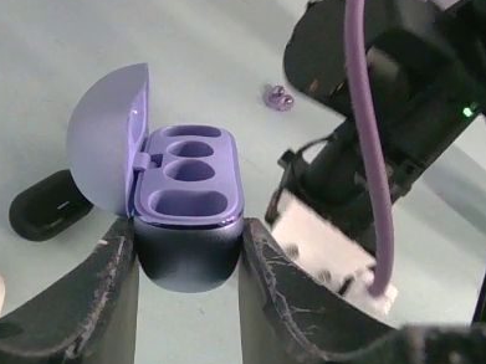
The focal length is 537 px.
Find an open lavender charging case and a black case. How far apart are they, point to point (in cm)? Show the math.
Open lavender charging case: at (189, 174), depth ≈ 14.3 cm
Black case: at (46, 209), depth ≈ 37.6 cm
Gap across the image ≈ 10.9 cm
Depth gap = 37.6 - 14.3 = 23.3 cm
Total distance = √(gap across the image² + depth gap²) = √(10.9² + 23.3²) = 25.7 cm
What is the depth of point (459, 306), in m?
0.519
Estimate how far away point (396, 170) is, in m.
0.313
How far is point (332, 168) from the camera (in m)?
0.328
